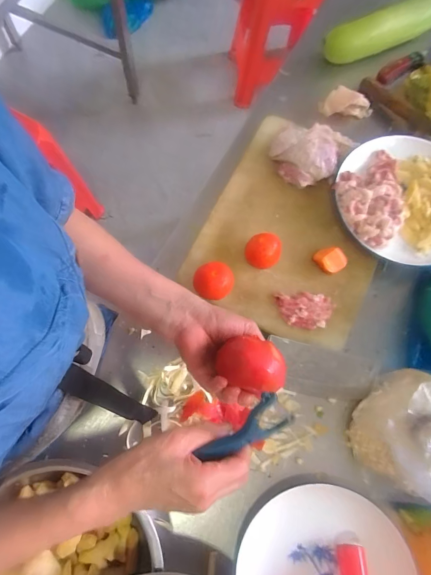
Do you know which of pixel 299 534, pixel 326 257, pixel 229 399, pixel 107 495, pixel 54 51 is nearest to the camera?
pixel 107 495

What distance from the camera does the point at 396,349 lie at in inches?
22.93

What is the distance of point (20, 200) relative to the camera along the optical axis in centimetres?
23.8

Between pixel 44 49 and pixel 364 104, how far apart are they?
1.624 m

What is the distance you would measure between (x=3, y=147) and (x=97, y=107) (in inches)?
67.23

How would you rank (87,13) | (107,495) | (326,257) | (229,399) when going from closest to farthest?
(107,495)
(229,399)
(326,257)
(87,13)

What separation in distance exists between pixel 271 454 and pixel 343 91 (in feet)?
2.258

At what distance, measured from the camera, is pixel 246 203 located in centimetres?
62.1

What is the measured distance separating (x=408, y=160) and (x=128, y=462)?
2.230 ft

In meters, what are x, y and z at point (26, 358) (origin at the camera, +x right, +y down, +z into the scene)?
(-0.133, 0.052, 0.212)

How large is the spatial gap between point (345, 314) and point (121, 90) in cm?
157.3

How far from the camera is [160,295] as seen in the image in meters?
0.365

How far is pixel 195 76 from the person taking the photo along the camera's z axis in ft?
5.203

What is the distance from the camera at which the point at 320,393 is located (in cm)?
53.6

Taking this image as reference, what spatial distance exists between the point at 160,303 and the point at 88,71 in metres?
1.717

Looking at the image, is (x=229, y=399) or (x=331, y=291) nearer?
(x=229, y=399)

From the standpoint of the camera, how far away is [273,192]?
2.080 feet

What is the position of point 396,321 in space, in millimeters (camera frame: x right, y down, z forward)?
(311, 68, 596)

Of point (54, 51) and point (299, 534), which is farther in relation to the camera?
point (54, 51)

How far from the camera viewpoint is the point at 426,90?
70.6 centimetres

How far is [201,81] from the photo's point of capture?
1.587m

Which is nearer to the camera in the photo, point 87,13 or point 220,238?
point 220,238

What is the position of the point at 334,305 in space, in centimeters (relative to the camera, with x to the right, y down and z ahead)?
(19.4, 3.7, 56.0)
